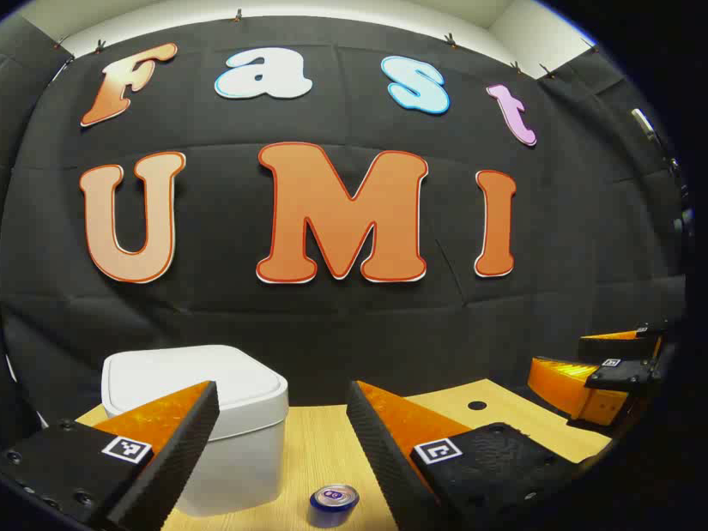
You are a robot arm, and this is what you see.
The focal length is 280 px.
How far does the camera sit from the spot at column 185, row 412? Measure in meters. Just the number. 0.089
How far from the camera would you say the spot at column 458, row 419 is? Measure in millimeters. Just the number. 548
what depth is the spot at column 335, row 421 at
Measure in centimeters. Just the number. 56.3
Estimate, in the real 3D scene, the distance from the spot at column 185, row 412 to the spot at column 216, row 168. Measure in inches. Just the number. 21.6
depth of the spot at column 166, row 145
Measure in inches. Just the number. 18.0
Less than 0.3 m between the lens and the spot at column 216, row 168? no
